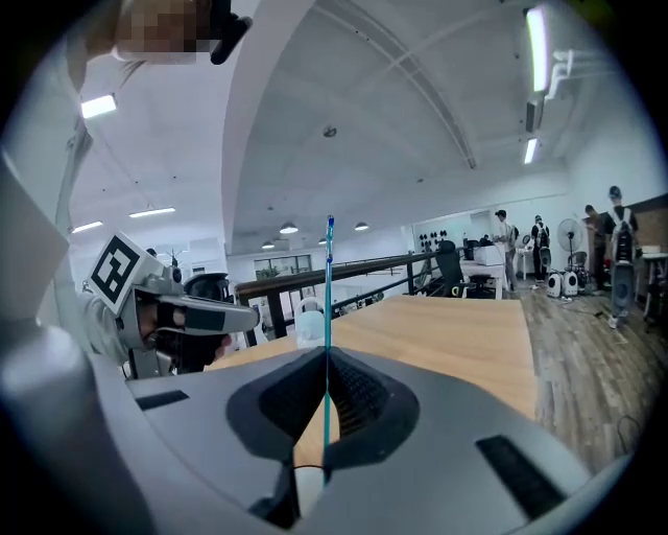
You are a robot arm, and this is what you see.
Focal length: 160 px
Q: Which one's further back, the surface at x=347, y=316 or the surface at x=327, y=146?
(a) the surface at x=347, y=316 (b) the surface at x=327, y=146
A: b
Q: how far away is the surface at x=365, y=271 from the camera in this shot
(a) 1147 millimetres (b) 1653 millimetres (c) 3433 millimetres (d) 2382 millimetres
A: a
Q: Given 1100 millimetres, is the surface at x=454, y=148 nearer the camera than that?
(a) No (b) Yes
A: a
